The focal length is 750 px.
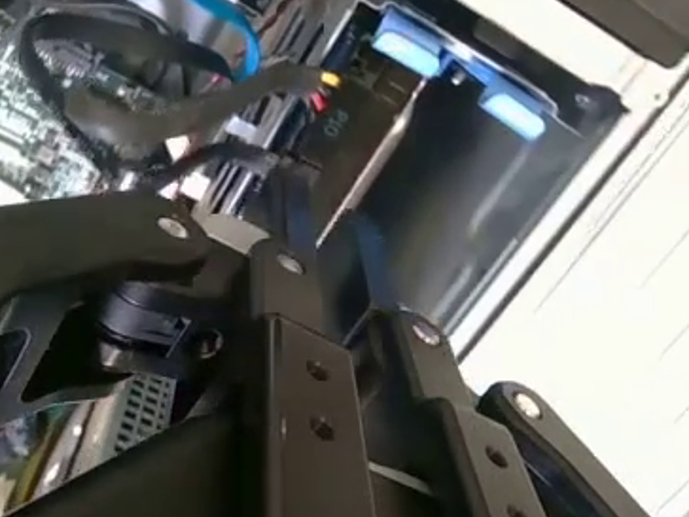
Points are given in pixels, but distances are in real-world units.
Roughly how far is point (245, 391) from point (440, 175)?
0.188m

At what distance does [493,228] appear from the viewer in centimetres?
21.9

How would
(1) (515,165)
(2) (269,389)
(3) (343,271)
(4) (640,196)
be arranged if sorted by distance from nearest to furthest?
(2) (269,389) → (3) (343,271) → (1) (515,165) → (4) (640,196)

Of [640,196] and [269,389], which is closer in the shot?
[269,389]

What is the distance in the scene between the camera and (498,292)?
20.3 cm

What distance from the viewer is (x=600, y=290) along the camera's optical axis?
1.311ft

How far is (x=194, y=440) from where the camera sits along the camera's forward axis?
0.083 meters

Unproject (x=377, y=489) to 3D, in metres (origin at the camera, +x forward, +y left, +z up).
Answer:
(0.091, -0.004, -0.028)

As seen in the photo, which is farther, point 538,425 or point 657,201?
point 657,201

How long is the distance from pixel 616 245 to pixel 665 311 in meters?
0.051

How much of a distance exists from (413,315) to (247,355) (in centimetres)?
4.0

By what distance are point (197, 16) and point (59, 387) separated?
244mm

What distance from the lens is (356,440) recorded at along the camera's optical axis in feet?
0.280

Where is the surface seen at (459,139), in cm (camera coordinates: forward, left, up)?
(26.7, -4.0, 4.2)

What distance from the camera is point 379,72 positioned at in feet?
0.624

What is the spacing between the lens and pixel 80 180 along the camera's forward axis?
33.3cm

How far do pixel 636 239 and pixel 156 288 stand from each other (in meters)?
0.332

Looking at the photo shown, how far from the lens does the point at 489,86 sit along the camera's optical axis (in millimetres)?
187

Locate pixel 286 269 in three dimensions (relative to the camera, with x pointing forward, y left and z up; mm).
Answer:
(120, 9, -2)

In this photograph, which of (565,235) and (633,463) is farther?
(633,463)

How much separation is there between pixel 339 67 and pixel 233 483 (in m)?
0.131

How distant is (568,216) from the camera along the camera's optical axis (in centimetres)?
19.4

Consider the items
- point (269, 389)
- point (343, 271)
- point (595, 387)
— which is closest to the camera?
point (269, 389)
